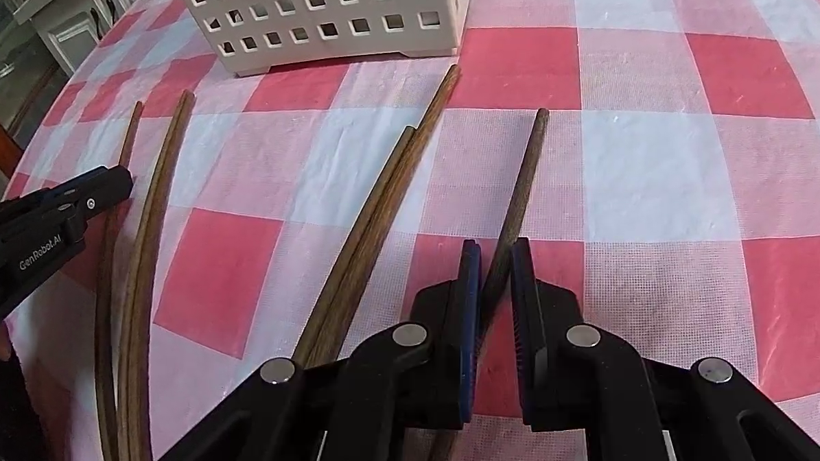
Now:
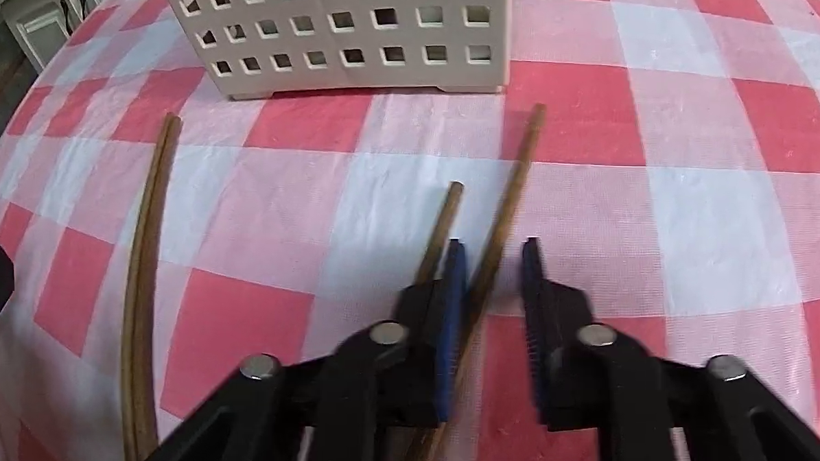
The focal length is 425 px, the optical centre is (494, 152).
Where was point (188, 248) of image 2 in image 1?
[190, 193]
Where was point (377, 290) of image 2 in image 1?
[332, 215]
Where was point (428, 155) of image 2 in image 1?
[386, 107]
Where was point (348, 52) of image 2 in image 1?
[324, 26]
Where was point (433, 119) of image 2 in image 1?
[395, 79]
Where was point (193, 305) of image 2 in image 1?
[189, 237]
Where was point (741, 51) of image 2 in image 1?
[699, 9]
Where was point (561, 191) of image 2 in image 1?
[496, 132]
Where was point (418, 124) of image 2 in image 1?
[383, 84]
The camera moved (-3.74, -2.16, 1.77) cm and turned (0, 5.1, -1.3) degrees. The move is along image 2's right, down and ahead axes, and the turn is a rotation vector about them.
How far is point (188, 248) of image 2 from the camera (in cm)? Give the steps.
In image 1: (190, 193)
Lens distortion: too large to triangulate
Depth by eye: about 13.2 cm
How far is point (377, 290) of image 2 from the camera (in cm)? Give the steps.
In image 1: (332, 215)
Lens distortion: too large to triangulate
Depth by eye: about 12.6 cm
